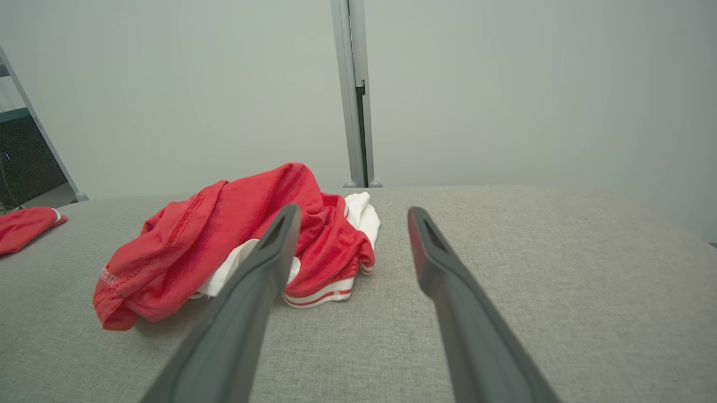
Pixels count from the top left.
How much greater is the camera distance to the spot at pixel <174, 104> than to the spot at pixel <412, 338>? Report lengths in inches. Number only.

20.4

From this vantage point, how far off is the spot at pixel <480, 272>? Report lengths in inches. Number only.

9.9

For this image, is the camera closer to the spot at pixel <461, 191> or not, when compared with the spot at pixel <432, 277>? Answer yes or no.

no

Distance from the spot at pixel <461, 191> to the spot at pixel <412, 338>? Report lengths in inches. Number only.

10.4

